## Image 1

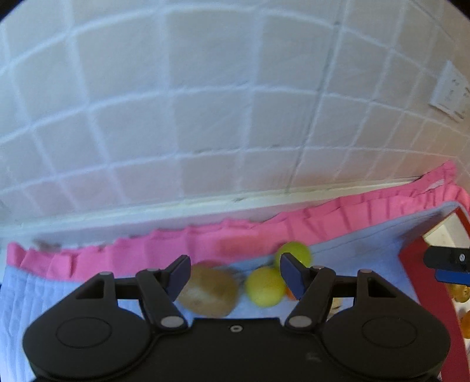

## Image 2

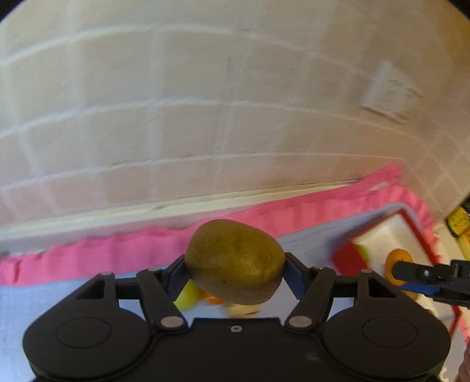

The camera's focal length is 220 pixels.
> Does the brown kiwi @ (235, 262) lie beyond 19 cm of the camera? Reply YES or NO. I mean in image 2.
NO
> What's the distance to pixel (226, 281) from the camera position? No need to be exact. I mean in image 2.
It's about 11 cm away.
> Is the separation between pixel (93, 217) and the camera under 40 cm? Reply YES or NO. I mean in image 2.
YES
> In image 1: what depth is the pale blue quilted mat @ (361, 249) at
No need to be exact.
About 29 cm.
